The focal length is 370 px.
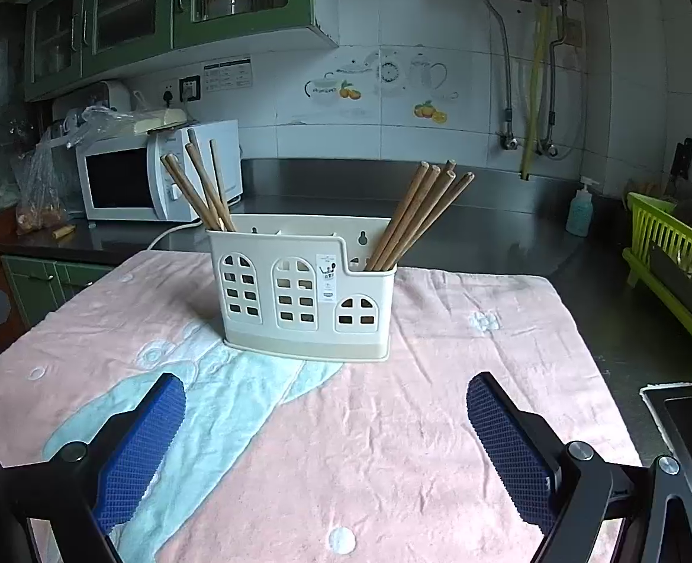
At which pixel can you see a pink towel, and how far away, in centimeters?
[443, 406], 33.2 centimeters

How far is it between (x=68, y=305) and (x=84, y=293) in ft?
0.160

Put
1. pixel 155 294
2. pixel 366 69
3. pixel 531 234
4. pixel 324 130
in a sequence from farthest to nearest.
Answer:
pixel 324 130 > pixel 366 69 > pixel 531 234 > pixel 155 294

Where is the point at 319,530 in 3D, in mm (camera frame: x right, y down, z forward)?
(-16, 179, 219)

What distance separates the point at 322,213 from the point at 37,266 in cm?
89.7

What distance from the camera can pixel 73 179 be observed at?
0.979m

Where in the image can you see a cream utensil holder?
[304,291]

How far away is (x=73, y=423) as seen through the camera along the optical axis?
274 millimetres

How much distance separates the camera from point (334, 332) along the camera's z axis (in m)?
0.382

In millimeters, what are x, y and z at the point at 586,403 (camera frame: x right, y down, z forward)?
(260, 131, 314)

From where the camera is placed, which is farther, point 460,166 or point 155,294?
point 460,166

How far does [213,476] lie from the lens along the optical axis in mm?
255

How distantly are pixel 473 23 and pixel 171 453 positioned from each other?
1193 mm

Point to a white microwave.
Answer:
[159,175]

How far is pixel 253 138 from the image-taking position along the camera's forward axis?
3.618ft

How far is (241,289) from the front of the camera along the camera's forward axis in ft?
1.236

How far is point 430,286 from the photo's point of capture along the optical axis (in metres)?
0.551

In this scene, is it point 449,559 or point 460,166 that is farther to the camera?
point 460,166

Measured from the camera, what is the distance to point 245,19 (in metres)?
0.655

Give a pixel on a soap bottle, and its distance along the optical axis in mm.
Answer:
(579, 208), 842 mm

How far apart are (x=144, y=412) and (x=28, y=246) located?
46.42 inches
